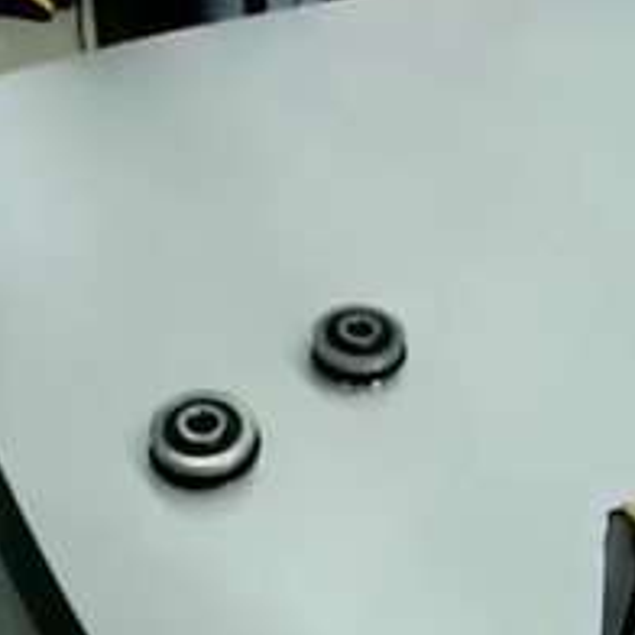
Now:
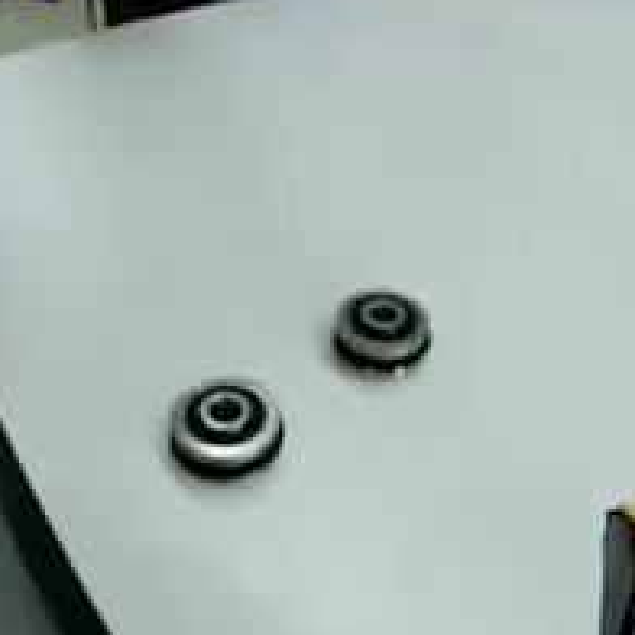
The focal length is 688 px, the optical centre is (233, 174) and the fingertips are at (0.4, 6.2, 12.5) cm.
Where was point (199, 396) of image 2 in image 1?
[176, 409]
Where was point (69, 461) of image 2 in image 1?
[54, 475]
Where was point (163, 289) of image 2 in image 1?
[145, 306]
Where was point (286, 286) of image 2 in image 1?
[265, 305]
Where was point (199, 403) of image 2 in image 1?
[176, 415]
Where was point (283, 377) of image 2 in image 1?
[259, 390]
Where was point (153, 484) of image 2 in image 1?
[133, 494]
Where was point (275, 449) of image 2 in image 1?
[252, 459]
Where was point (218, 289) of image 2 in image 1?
[199, 306]
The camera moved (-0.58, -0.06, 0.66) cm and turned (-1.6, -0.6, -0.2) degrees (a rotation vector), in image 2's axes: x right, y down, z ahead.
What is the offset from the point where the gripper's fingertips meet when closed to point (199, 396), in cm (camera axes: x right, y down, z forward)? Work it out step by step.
In image 1: (176, 409)
Lens distortion: too large to triangulate
Estimated depth ≈ 26.0 cm
Right of the camera ≈ -1.4 cm
Down from the camera ≈ 8.7 cm
Offset = (right, down, depth) − fingertips = (-1.4, 8.7, 26.0) − (0.4, 6.2, 12.5) = (-1.8, 2.5, 13.5) cm
Is that point where the fingertips would close? no
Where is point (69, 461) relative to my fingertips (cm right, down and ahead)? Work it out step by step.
In image 1: (54, 475)
Lens distortion: too large to triangulate
Estimated depth ≈ 25.1 cm
Right of the camera ≈ -6.5 cm
Down from the camera ≈ 11.4 cm
Offset = (right, down, depth) − fingertips = (-6.5, 11.4, 25.1) − (0.4, 6.2, 12.5) = (-6.9, 5.2, 12.6) cm
Is that point where the fingertips would close? no
